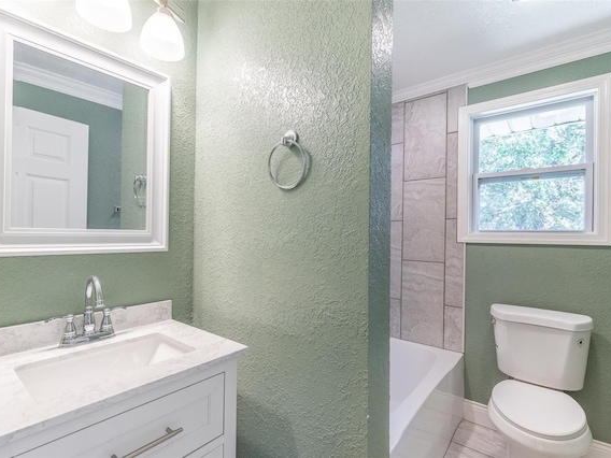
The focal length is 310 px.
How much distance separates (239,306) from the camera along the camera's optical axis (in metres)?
1.26

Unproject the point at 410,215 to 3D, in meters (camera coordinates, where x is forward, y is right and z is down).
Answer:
(2.38, 0.81, -0.10)

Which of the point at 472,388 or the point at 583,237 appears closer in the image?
the point at 583,237

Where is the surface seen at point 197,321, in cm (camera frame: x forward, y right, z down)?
(143, -51, 44)

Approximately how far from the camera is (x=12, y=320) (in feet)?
3.15

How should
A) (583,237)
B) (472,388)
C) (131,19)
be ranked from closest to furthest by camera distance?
(131,19) → (583,237) → (472,388)

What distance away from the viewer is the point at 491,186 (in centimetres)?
219

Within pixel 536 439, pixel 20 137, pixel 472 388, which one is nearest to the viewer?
pixel 20 137

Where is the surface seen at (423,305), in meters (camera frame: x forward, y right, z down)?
(2.31, 0.88, 0.58)

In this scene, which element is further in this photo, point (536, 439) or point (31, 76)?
point (536, 439)

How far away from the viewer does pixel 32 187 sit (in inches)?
39.6

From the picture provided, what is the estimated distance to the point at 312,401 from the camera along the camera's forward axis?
1.03m

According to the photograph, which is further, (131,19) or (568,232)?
(568,232)

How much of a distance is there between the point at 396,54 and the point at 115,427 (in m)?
2.25

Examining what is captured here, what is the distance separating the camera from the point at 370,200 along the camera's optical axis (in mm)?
910

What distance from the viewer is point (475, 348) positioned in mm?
2137

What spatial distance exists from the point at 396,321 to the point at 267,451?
5.11 ft

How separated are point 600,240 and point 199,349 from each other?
217 cm

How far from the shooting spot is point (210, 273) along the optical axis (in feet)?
4.51

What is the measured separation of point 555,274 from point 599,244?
0.88ft

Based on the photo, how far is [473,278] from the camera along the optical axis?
7.01 ft

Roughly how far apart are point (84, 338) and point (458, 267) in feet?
7.13

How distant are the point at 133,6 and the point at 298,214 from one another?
3.66 feet
